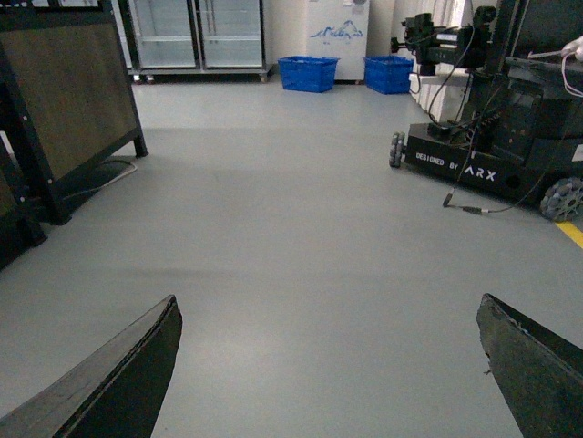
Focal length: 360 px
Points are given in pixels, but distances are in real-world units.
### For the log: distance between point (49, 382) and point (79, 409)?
0.7 cm

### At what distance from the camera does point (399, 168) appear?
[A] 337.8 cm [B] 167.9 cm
B

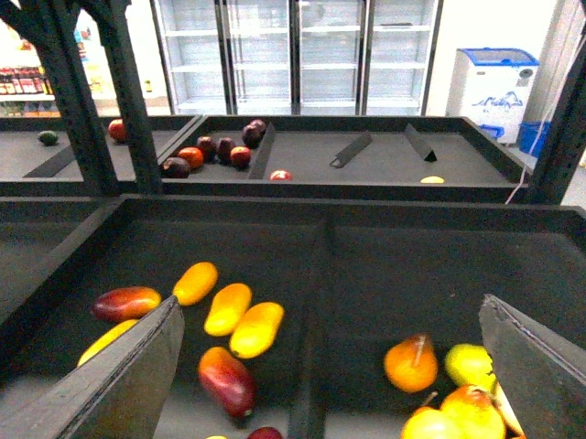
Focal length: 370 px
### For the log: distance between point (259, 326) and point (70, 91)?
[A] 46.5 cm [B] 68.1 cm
B

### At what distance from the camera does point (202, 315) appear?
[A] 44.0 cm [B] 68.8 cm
B

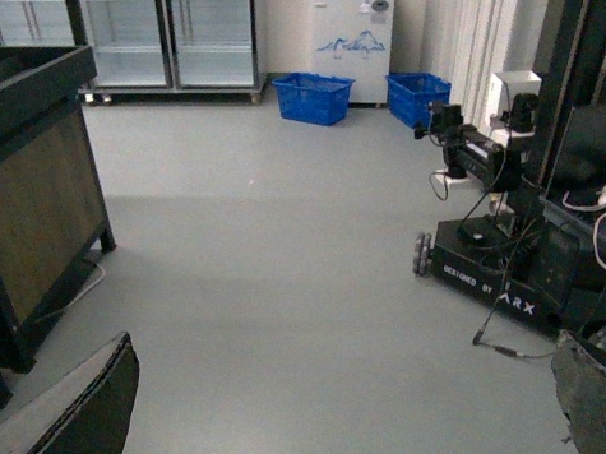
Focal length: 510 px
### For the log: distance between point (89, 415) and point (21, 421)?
1.5 cm

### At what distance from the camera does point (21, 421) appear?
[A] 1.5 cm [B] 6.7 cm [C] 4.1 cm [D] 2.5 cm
B

